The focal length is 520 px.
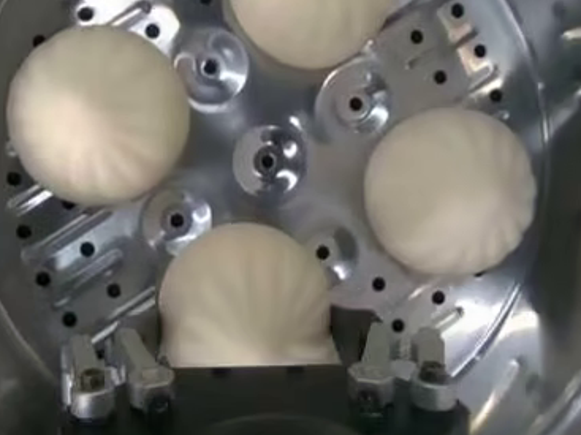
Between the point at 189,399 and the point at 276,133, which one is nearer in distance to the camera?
the point at 189,399

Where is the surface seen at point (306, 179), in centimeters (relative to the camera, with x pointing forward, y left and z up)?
(24.8, -0.7, 1.8)

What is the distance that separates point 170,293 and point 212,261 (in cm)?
2.4

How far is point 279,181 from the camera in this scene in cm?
24.6

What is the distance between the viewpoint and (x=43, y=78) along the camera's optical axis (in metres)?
0.19

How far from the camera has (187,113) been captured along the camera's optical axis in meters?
0.22

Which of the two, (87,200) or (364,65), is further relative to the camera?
(364,65)

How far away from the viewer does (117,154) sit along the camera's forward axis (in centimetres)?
19.8

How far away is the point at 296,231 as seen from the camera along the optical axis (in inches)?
9.79

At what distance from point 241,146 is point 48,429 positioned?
14.5 centimetres

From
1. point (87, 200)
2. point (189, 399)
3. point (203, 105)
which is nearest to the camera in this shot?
point (189, 399)

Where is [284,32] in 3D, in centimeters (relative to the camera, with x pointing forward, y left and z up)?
(22.1, 0.3, 7.9)

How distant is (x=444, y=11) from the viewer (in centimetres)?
25.4

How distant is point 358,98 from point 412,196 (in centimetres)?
5.7

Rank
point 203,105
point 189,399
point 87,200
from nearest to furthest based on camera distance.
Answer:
point 189,399
point 87,200
point 203,105

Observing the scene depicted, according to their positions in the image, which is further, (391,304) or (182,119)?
(391,304)

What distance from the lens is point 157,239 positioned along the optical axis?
23.8cm

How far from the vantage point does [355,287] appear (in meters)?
0.26

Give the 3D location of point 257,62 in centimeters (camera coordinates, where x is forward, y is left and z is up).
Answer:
(24.3, 1.6, 7.3)

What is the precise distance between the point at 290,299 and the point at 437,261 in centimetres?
6.5

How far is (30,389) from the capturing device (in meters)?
0.21

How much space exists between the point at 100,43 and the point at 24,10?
0.181ft

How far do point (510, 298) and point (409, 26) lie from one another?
139mm
